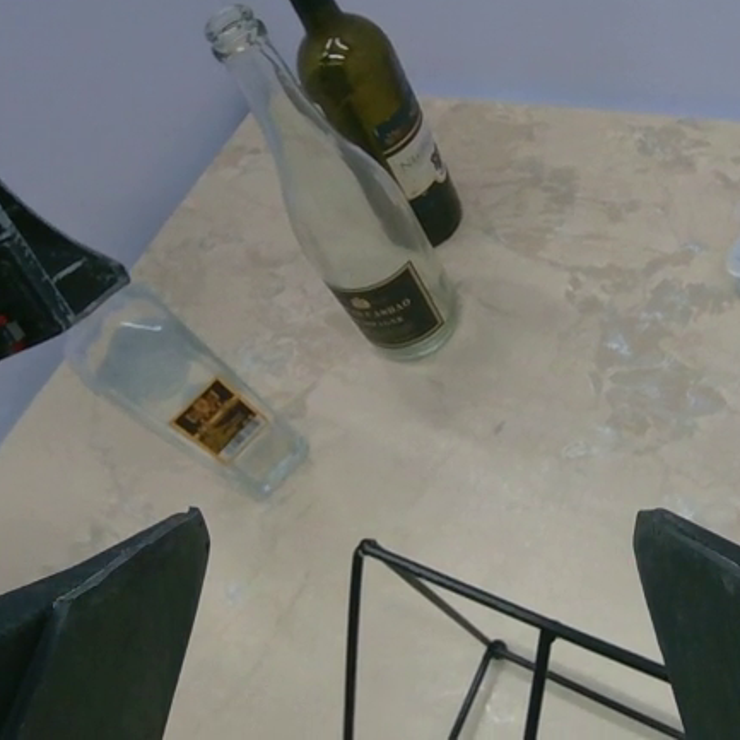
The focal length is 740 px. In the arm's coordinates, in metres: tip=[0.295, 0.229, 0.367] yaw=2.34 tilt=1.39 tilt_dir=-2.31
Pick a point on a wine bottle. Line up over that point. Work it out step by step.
Wine bottle: at (351, 72)
Going straight down, the gripper lands: below the image
Gap right in the image ≈ -0.102 m
Gap up in the image ≈ 0.408 m
Image right, in the arm's axes = (cos(yaw), sin(yaw)) = (cos(2.34), sin(2.34)) = (-0.696, 0.718)
Image up, in the arm's axes = (-sin(yaw), cos(yaw)) = (-0.718, -0.696)
Move = gap right * image right + gap up * image up = -0.102 * (-0.696, 0.718) + 0.408 * (-0.718, -0.696) = (-0.222, -0.357) m
New position = tip + move = (0.295, 0.229) + (-0.222, -0.357) = (0.073, -0.128) m
Length of the move = sqrt((-0.222)^2 + (-0.357)^2) = 0.420 m
Lined up before moving (within 0.02 m)? 0.420 >= 0.02, so no
